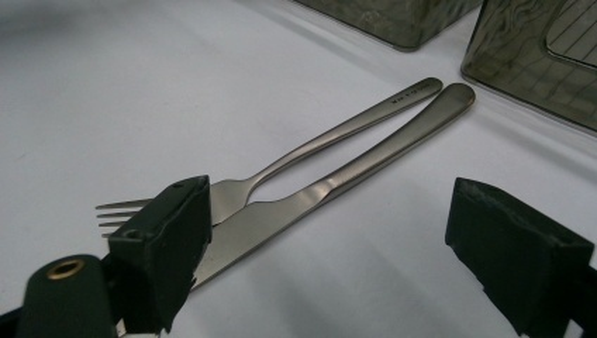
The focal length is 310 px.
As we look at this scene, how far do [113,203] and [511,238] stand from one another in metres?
0.168

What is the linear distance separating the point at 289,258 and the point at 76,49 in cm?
26.6

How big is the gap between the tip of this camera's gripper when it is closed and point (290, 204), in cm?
3.6

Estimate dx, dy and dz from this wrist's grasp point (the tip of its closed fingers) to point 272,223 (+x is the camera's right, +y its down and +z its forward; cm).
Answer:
(-2.0, 1.8, 2.7)

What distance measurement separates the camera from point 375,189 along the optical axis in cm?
14.5

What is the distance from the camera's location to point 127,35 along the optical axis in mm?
265

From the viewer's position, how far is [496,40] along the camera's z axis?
16.1 cm

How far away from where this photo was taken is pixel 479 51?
171mm

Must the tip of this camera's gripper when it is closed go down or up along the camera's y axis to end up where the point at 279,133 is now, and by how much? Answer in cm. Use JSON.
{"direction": "up", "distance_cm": 2.7}

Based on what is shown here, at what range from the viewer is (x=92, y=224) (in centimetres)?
15.0

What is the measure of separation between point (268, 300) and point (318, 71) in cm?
14.7

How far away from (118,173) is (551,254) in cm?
18.5

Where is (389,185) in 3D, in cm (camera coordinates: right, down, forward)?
(4.3, 0.8, 14.6)

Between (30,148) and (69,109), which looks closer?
(30,148)

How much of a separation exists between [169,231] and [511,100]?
18.8 centimetres

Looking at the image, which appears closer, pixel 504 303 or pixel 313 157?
pixel 504 303

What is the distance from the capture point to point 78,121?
0.200 m

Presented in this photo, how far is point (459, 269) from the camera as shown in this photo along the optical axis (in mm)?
119

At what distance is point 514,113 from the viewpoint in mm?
164

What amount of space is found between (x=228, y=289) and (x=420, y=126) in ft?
0.408

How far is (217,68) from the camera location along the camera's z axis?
220 millimetres

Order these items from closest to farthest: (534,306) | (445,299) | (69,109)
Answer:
(534,306), (445,299), (69,109)

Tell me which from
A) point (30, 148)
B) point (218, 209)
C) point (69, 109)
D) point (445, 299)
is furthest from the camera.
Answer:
point (69, 109)

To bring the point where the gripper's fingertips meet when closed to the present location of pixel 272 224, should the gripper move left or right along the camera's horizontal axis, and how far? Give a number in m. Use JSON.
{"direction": "left", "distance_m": 0.020}

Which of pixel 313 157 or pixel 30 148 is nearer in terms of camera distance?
pixel 313 157

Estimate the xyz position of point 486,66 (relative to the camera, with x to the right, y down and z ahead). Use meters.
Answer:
(0.107, -0.058, 0.173)

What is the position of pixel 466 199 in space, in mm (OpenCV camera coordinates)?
(45, 8, 81)
